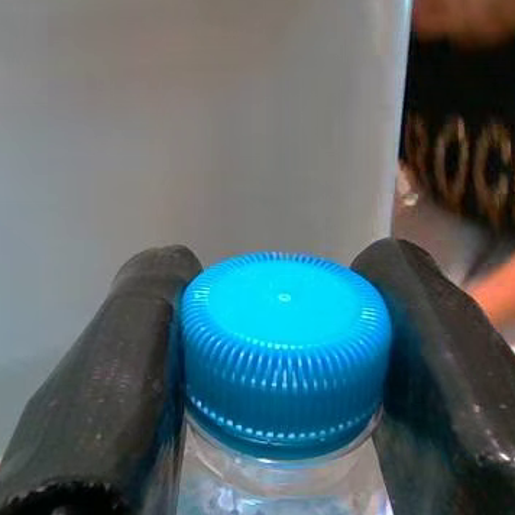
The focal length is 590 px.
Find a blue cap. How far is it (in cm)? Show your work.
Location: (285, 333)
Opposite edges: (184, 355), (386, 355)
Size in pixels = 386 - 184 = 202 px
Actual size ≈ 2.5 cm
Distance from the camera = focal length · actual size / size in pixels = 590 · 2.5 / 202 = 7.3 cm
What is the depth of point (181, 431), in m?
0.07
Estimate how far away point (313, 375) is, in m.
0.07
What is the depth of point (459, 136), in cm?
72.1
